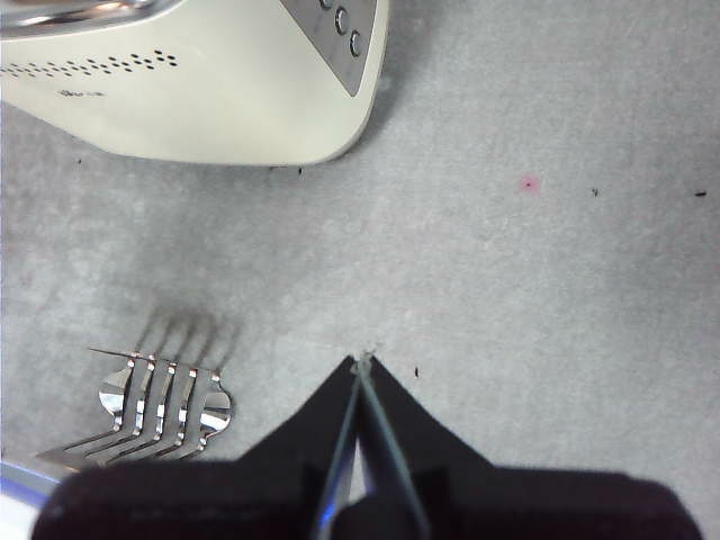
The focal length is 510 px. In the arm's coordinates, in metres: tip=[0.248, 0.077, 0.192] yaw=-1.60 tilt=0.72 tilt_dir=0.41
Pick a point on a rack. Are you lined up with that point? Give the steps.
Rack: at (170, 399)
Where the gripper would land if lowered straight down: (472, 389)
Error right in the image ≈ -0.214 m
Error up in the image ≈ -0.007 m
Image right, in the arm's axes = (cos(yaw), sin(yaw)) = (cos(-1.60), sin(-1.60)) = (-0.029, -1.000)
Image up, in the arm's axes = (-sin(yaw), cos(yaw)) = (1.000, -0.029)
Move = error right × image right + error up × image up = -0.214 × (-0.029, -1.000) + (-0.007) × (1.000, -0.029) = (-0.001, 0.214) m
Goal = tip + move = (0.248, 0.077) + (-0.001, 0.214) = (0.247, 0.291) m
Length of the move = √((-0.001)² + 0.214²) = 0.214 m
Lined up (within 0.02 m)? 0.214 ≥ 0.02, so no
